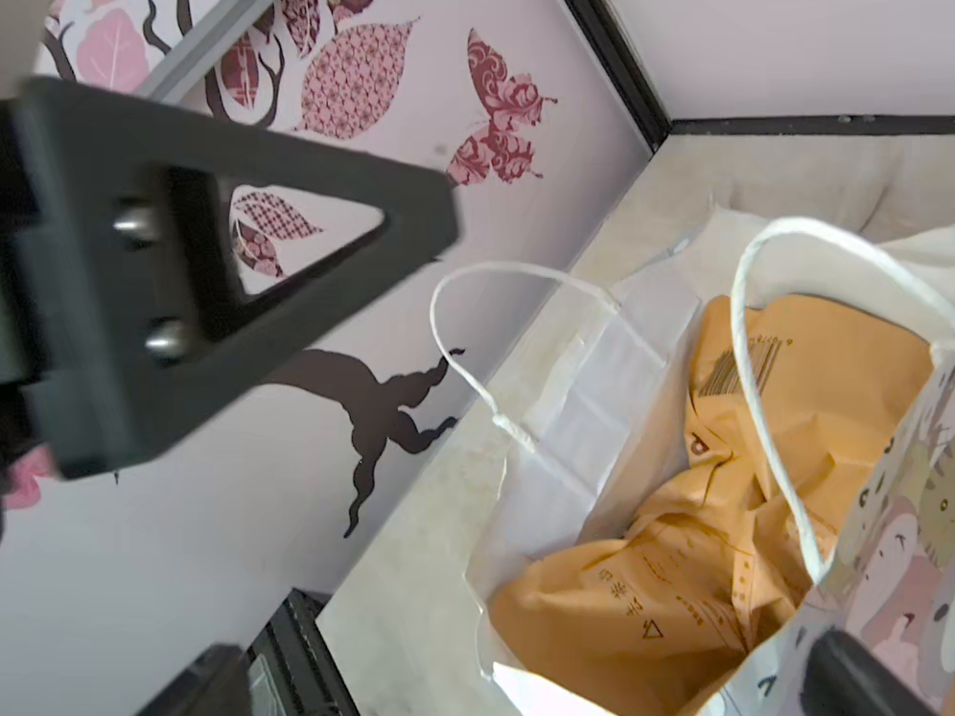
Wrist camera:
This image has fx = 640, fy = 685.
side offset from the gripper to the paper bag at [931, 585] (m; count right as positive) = +0.148
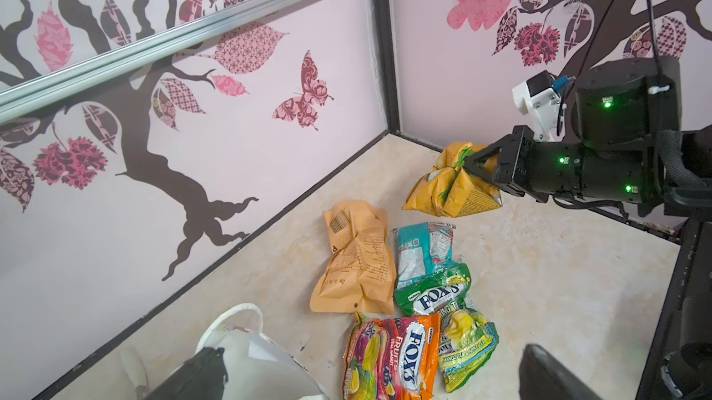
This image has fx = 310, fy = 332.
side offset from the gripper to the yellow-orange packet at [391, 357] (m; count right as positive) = +0.039
